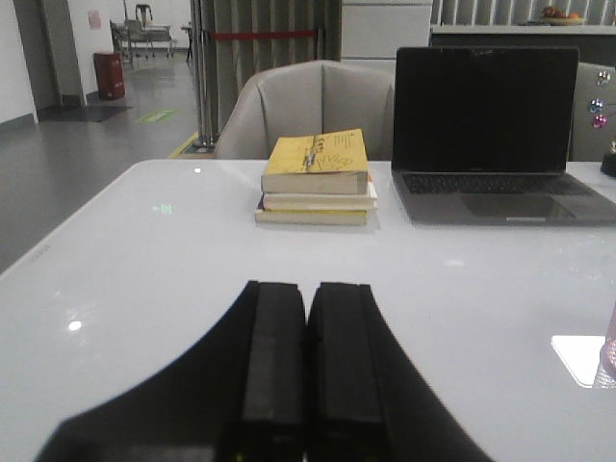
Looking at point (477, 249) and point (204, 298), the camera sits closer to point (204, 298).
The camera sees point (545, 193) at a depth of 73 cm.
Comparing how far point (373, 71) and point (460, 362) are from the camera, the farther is point (373, 71).
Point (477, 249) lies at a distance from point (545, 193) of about 23 cm.
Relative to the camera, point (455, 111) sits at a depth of 81 cm.
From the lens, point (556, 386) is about 36 cm away.
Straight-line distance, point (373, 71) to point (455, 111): 30 cm.
